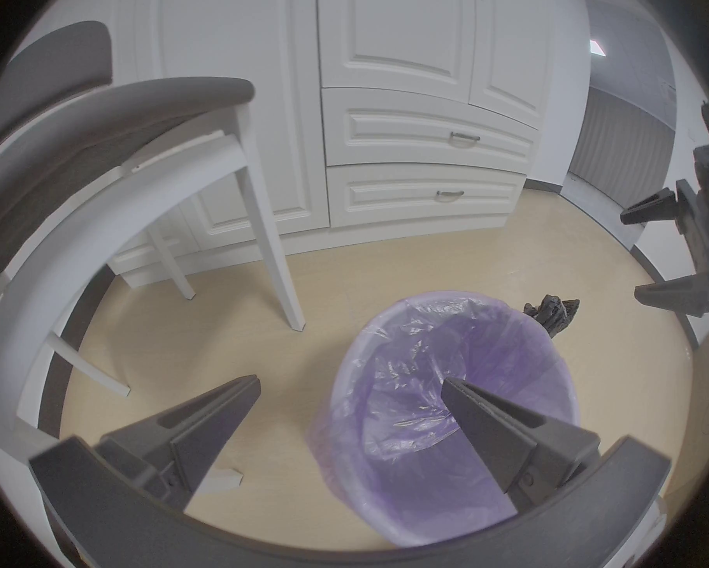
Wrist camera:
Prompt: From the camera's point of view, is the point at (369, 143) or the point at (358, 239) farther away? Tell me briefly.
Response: The point at (358, 239) is further away.

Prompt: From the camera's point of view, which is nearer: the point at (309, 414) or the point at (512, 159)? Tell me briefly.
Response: The point at (309, 414) is closer.

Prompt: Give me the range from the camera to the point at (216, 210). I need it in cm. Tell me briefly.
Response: Around 44.6 centimeters.

